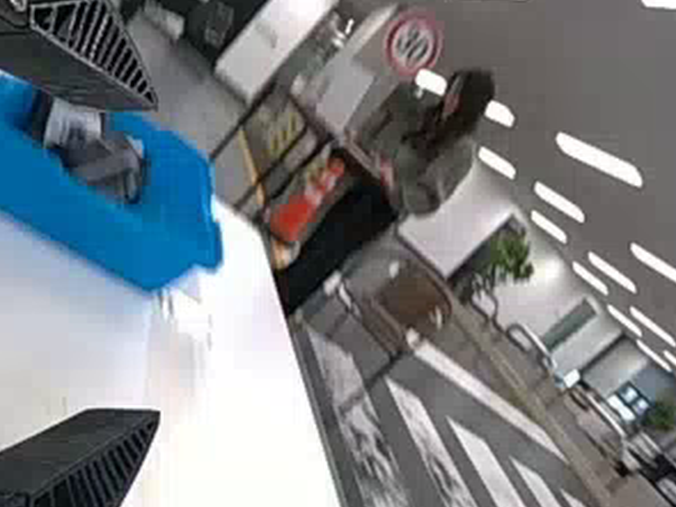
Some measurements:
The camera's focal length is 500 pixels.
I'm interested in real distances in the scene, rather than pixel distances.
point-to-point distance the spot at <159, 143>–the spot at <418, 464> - 2.35 metres
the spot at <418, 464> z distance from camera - 2.56 metres
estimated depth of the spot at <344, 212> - 2.06 metres
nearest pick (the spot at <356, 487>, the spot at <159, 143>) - The spot at <159, 143>
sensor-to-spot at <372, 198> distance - 2.04 metres
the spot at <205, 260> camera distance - 0.46 metres
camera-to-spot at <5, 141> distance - 0.37 metres
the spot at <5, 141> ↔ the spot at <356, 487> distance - 1.93 metres
